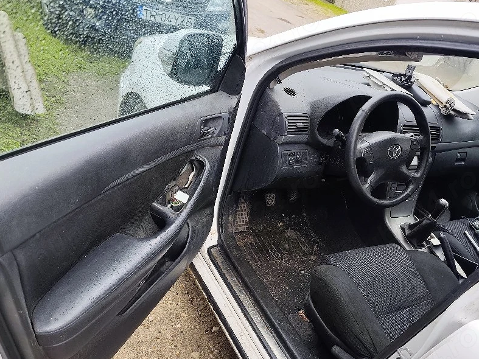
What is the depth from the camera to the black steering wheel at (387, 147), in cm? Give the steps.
Edge pixels: (386, 91), (386, 208)
True size parallel to the image plane ~ 39.3 cm
Size in pixels = 208 - 91 = 117 px
Focal length ~ 400 px
Depth = focal length * true size / size in pixels = 400 * 39.3 / 117 = 134.4 cm
